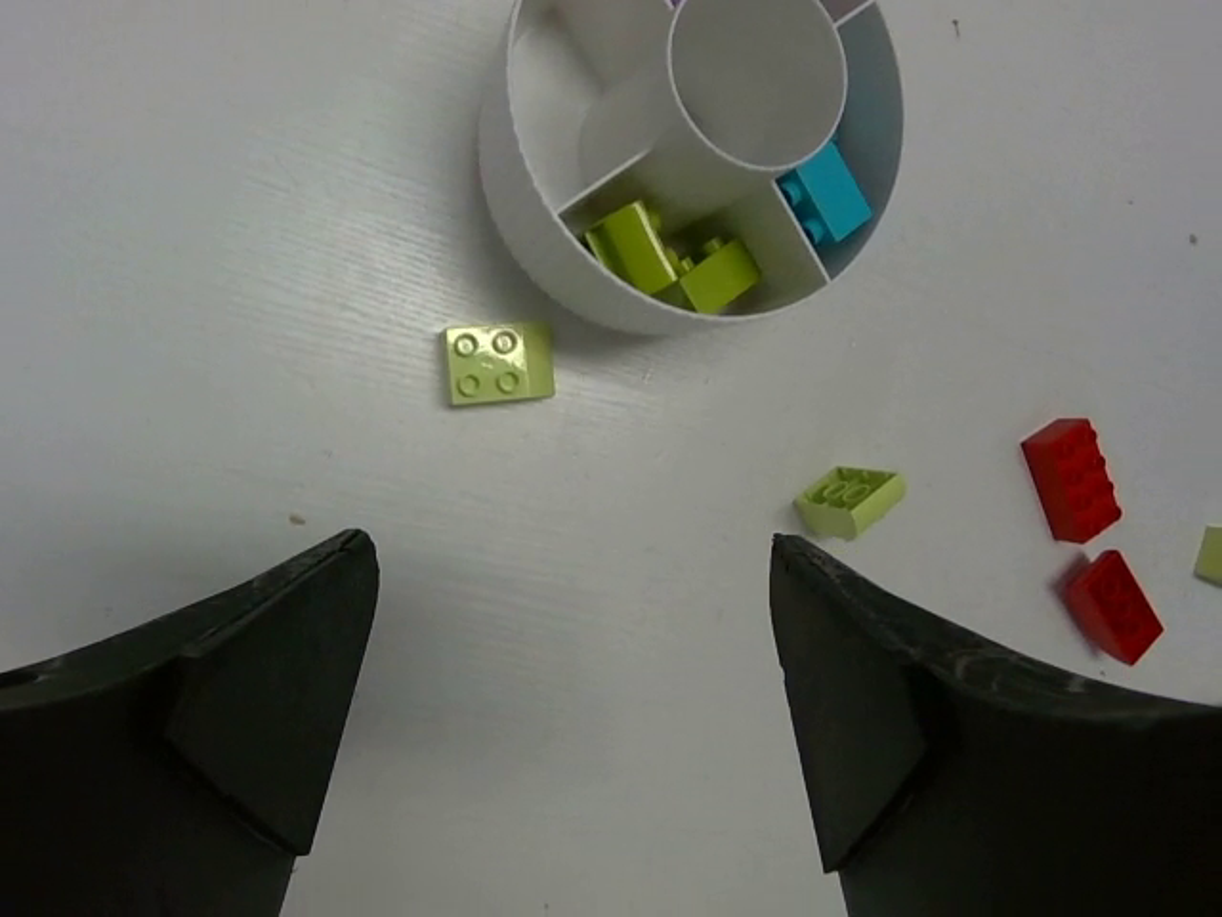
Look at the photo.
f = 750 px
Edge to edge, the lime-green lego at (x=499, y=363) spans 3.2 cm.
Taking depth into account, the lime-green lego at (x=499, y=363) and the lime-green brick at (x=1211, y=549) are 46.3 cm apart.
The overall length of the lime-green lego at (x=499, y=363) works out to 4.5 cm.
